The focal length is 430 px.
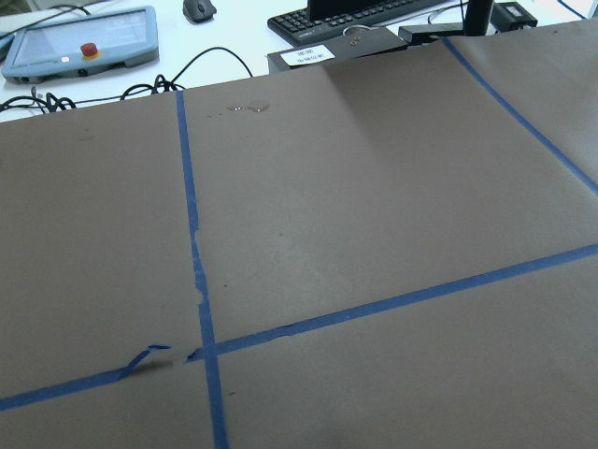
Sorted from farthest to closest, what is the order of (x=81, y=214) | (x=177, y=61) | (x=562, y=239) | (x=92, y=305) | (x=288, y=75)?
(x=177, y=61), (x=288, y=75), (x=81, y=214), (x=562, y=239), (x=92, y=305)

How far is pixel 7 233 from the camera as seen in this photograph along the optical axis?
1.426ft

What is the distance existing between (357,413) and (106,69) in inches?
32.35

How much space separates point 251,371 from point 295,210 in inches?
6.69

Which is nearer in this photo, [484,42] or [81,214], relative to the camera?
[81,214]

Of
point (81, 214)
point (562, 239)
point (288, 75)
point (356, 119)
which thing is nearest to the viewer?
point (562, 239)

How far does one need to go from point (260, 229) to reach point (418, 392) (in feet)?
0.665

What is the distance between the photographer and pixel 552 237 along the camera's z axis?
39.9 cm

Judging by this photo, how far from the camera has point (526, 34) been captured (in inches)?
26.19

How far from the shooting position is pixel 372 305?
36.0 cm

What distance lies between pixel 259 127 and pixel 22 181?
0.276 m

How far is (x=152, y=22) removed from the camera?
3.012 ft

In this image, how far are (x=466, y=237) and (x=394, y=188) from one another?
90 mm

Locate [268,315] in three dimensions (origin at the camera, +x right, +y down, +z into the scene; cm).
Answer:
(-2.6, 7.7, 35.7)

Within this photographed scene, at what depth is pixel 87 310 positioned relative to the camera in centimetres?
36.9

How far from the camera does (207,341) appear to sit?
0.344 metres

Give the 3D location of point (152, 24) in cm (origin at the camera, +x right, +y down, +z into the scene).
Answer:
(-31.1, -41.8, 91.1)

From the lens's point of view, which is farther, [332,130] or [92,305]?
[332,130]

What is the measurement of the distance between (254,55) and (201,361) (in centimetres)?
69.4

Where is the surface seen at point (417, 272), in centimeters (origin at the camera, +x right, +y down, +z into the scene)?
(10.3, 4.4, 37.9)

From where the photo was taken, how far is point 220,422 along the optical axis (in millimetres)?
302

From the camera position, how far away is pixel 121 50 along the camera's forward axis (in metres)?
0.846

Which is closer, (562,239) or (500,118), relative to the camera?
(562,239)
